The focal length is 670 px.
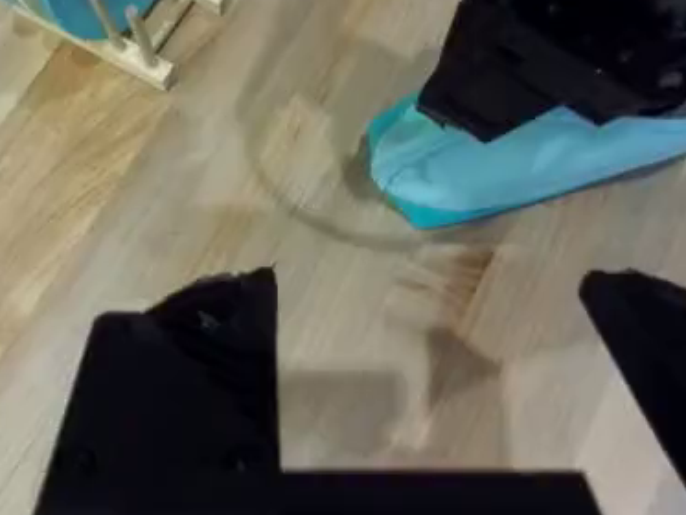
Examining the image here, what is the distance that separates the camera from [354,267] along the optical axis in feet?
1.361

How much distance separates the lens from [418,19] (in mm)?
457

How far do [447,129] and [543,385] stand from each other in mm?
163

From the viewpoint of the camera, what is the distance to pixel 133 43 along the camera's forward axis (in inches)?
16.56

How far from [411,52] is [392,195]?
0.376 ft

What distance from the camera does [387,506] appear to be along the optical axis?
94 millimetres

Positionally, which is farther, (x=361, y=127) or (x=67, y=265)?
(x=361, y=127)

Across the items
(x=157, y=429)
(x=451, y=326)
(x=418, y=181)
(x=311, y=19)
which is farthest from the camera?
(x=311, y=19)

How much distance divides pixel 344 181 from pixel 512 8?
0.697 feet

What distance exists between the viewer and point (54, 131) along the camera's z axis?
421 mm

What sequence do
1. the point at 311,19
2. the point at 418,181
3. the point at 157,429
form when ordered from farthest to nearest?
the point at 311,19 → the point at 418,181 → the point at 157,429

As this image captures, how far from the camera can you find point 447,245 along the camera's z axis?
16.62 inches

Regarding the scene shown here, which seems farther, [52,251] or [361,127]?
[361,127]

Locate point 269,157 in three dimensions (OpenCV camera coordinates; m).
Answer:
(-0.048, -0.065, 0.427)

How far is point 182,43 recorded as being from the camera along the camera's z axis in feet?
1.449

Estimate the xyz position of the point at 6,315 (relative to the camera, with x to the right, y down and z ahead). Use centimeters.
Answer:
(-20.5, 3.6, 39.3)

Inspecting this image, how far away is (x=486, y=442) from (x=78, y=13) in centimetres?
34.6

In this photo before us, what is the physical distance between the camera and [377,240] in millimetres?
420

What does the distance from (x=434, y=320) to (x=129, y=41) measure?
0.267m

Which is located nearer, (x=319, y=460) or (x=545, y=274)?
(x=319, y=460)

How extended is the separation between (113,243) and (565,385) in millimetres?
285

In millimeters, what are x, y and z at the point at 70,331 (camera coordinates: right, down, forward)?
(-164, 45, 393)

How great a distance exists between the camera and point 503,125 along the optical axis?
0.929ft
